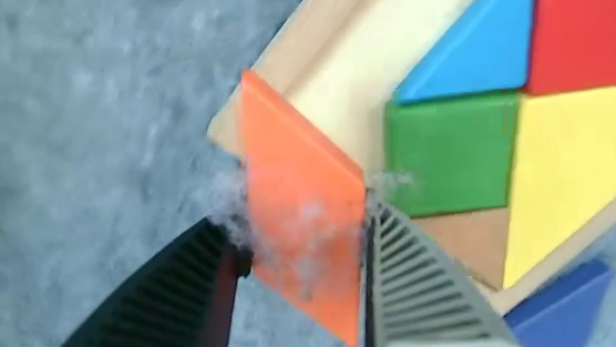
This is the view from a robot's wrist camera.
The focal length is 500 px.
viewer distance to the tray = 12 centimetres
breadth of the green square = 4 centimetres
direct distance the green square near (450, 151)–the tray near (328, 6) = 5 centimetres
